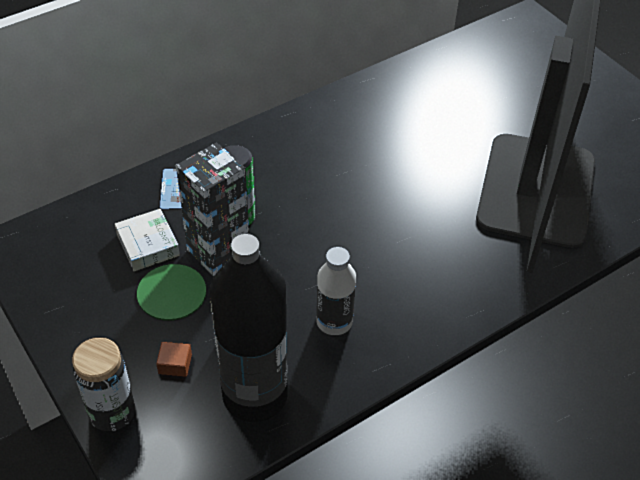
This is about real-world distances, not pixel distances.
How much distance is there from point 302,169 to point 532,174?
0.367 m

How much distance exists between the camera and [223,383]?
3.955 feet

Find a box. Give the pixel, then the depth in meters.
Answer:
(147, 240), 1.404 meters

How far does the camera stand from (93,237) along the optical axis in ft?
4.725

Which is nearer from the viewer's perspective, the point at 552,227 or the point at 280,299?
the point at 280,299

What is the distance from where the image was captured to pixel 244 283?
3.434 feet

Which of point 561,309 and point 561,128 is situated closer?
point 561,128

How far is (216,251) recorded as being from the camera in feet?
4.468

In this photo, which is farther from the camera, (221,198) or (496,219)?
(496,219)

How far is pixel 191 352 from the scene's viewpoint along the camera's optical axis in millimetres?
1302

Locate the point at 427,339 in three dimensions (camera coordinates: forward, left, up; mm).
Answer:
(1330, -151, -140)

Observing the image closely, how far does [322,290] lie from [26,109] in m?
0.671

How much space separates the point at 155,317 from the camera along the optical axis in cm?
134.3

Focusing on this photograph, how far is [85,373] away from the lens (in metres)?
1.127

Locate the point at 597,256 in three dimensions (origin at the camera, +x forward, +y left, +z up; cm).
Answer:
(143.4, -42.1, -2.5)

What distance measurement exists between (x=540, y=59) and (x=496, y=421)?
0.931 metres

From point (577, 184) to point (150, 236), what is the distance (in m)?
0.680

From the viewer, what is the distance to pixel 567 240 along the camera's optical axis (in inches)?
56.71
